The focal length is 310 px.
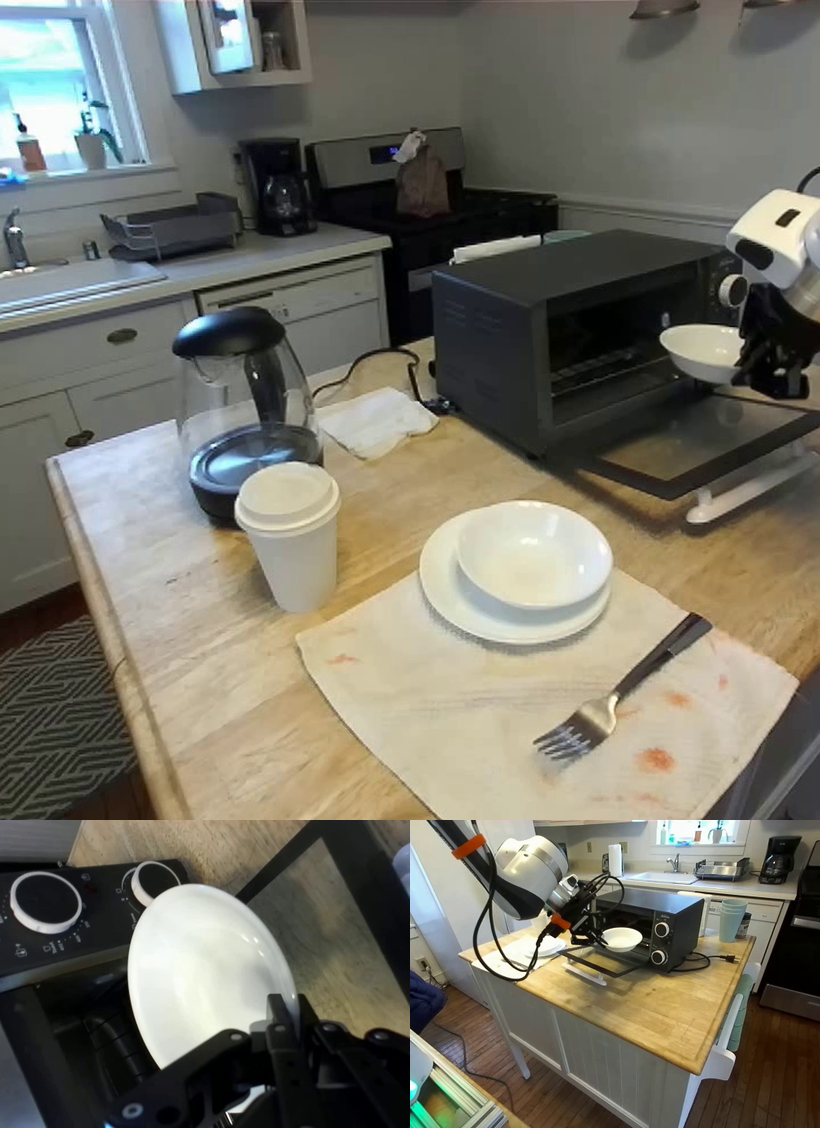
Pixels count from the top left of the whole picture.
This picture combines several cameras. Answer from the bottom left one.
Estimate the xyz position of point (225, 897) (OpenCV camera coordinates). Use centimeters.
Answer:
(1.0, -3.7, 15.4)

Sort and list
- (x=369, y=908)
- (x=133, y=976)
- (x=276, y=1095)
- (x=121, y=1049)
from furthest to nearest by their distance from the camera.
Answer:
(x=121, y=1049)
(x=133, y=976)
(x=369, y=908)
(x=276, y=1095)

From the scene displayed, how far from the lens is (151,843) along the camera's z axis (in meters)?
0.376

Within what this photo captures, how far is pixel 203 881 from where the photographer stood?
1.098 feet

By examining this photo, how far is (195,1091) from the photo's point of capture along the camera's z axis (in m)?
0.097

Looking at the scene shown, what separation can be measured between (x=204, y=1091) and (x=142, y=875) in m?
0.216

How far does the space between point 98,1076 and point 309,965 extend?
12.26 inches

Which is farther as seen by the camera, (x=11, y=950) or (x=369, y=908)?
(x=11, y=950)

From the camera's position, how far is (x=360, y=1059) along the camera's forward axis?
3.72 inches

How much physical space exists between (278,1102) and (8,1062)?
0.208 metres

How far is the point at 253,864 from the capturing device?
28.3cm

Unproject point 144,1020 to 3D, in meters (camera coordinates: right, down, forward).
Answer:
(-0.041, 0.032, 0.220)

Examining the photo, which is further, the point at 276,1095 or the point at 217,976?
the point at 217,976

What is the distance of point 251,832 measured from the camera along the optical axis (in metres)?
0.276

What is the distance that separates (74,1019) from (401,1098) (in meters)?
0.412

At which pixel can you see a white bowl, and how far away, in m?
(208,970), 0.201 m

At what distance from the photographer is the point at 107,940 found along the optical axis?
0.838ft

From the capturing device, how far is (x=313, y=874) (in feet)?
0.803
